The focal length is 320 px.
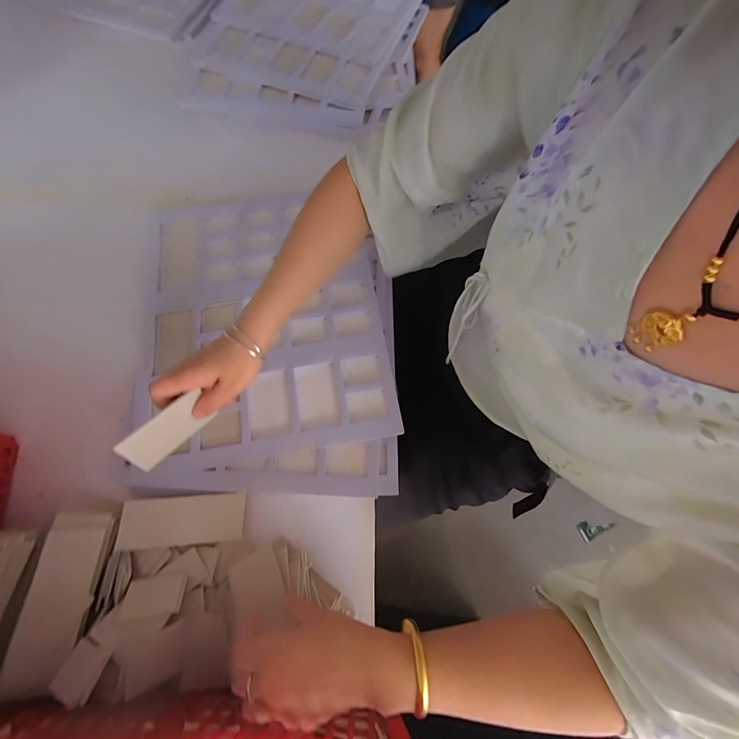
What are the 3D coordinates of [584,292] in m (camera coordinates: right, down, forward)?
(0.145, -0.052, 0.213)

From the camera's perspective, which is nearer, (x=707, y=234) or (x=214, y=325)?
(x=707, y=234)

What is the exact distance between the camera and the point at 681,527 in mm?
229

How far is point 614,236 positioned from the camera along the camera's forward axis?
7.30 inches

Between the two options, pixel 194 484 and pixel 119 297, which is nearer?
pixel 194 484

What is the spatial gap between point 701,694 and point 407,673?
18.9 cm

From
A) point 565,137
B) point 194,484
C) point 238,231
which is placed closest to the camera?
point 565,137

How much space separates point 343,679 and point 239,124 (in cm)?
81.9

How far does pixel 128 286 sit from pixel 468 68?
1.767 ft

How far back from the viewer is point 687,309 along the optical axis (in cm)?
16.7

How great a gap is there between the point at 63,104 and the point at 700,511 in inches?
61.35

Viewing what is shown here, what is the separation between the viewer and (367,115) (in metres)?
0.59

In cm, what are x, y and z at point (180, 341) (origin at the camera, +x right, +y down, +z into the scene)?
(-27.2, -4.0, 45.4)

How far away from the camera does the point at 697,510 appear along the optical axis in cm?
21.5

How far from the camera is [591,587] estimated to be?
0.34m

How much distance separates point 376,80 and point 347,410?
61.3cm

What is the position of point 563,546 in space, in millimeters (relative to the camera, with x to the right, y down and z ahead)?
(674, 616, 1097)

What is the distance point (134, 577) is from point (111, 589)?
0.090 ft

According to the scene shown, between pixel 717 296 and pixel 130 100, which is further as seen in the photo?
pixel 130 100

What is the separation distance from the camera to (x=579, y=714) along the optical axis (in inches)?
9.29

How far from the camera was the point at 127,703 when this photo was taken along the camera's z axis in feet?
0.97

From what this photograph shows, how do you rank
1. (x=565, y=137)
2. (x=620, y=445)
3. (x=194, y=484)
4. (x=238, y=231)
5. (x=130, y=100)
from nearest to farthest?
(x=565, y=137) < (x=620, y=445) < (x=194, y=484) < (x=238, y=231) < (x=130, y=100)

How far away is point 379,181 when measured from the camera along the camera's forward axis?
30.4cm
